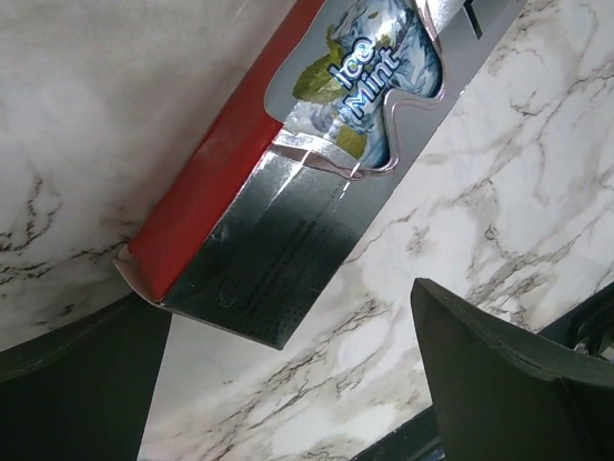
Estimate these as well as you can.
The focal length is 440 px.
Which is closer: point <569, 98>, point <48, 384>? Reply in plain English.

Point <48, 384> is closer.

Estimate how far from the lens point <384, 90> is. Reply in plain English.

Estimated at 12 cm.

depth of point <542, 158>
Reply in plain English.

I'd say 25 cm.

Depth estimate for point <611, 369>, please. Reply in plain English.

The camera is 7 cm from point <611, 369>.

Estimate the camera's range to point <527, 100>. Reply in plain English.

Maybe 22 cm.

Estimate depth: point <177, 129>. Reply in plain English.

Roughly 13 cm from the viewpoint.

